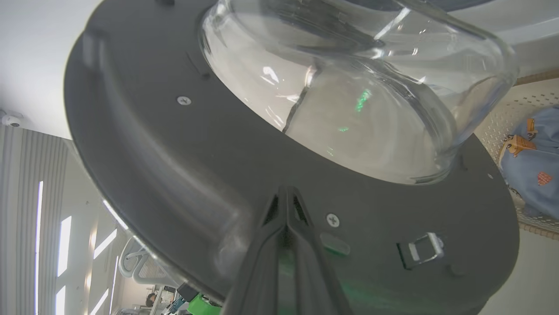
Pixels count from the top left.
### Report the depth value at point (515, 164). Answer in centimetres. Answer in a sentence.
That's 37.2 centimeters.

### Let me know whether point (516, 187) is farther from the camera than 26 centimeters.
Yes.

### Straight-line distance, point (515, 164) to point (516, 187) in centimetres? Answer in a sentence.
They're about 4.2 centimeters apart.

